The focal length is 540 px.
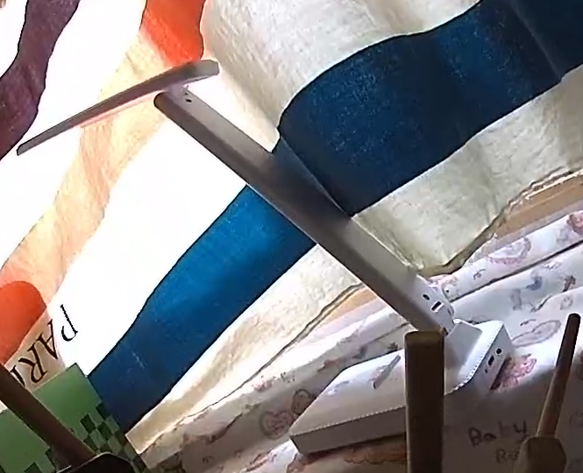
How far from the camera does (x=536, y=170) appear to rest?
0.928 feet

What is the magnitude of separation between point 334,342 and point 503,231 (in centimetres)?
15.2

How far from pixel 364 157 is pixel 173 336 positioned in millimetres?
237

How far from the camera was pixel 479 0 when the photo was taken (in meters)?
0.273

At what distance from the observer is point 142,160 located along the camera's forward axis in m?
0.393

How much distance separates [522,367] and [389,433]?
7.9 cm

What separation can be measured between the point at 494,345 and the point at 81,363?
0.351m

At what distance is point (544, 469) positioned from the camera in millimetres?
88

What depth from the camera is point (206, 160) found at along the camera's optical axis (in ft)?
1.240

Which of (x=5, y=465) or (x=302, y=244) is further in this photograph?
(x=302, y=244)

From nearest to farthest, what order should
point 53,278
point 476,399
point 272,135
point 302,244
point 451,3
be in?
point 476,399 < point 451,3 < point 272,135 < point 302,244 < point 53,278

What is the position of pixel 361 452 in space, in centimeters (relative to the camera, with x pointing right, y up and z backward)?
(3.6, -11.5, -27.0)

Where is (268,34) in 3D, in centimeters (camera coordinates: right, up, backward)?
(-1.6, 10.0, -25.3)

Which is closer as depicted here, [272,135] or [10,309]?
[272,135]

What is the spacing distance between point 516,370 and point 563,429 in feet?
0.133

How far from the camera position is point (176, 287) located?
1.327 feet

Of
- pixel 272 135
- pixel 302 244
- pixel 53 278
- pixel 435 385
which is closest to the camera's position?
pixel 435 385

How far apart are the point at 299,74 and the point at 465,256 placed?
11.7 cm

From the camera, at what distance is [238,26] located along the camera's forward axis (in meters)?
0.262

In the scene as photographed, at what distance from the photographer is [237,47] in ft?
0.889

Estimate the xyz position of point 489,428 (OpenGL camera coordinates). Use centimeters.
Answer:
(9.9, -9.5, -24.3)

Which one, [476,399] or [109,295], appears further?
[109,295]

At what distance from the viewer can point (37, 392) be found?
0.356 m
